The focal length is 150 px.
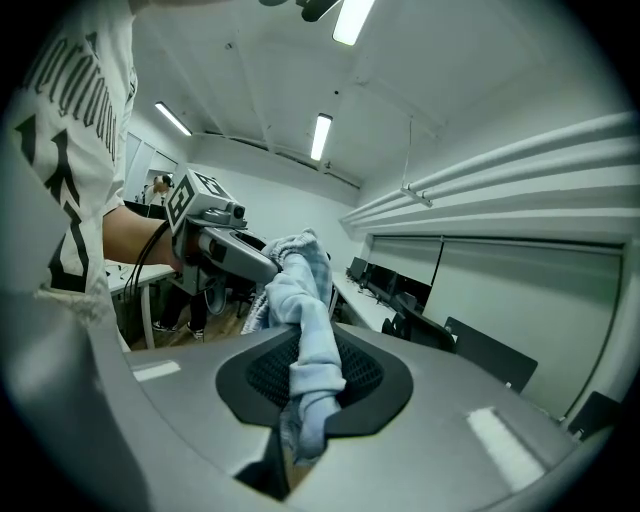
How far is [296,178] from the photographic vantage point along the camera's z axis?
3.888 m

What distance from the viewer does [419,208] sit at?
1695mm

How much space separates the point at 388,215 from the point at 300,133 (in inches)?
101.01

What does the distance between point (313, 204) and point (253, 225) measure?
66.41 inches

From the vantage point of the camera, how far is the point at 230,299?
7.139 ft

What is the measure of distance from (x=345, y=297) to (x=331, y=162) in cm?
339.4

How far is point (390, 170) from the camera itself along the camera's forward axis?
271.4cm

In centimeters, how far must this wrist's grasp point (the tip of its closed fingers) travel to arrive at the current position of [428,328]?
48.2

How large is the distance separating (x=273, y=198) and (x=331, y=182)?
5.525 ft

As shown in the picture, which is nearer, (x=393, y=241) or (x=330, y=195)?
(x=393, y=241)

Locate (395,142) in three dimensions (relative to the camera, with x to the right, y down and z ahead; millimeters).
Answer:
(1319, -1931, 2156)

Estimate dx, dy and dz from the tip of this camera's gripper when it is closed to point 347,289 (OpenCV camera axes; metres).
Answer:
(0.415, 0.517, 2.126)

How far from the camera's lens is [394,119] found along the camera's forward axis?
5.551 ft

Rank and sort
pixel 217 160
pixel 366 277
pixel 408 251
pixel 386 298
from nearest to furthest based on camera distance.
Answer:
1. pixel 386 298
2. pixel 408 251
3. pixel 366 277
4. pixel 217 160

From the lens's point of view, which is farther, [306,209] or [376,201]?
[306,209]

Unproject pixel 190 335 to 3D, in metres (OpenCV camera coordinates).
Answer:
(-1.412, 0.908, 1.210)

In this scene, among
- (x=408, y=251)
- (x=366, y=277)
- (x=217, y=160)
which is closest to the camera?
(x=408, y=251)

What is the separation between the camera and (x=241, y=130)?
3.084 metres

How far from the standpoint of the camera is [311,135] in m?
2.776

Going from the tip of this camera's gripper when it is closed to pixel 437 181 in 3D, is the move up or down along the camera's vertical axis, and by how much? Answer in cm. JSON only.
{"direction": "up", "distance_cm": 61.8}

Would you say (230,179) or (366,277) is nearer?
(366,277)

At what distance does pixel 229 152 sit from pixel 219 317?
433.6 centimetres

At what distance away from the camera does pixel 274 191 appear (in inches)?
148.96

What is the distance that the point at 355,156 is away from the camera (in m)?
3.017

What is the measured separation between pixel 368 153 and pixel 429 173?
1.596 metres

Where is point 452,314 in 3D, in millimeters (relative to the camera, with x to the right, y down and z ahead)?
(1365, 649, 1203)

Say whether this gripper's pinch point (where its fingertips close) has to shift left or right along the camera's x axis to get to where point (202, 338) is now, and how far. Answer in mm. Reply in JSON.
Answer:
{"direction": "left", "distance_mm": 1252}
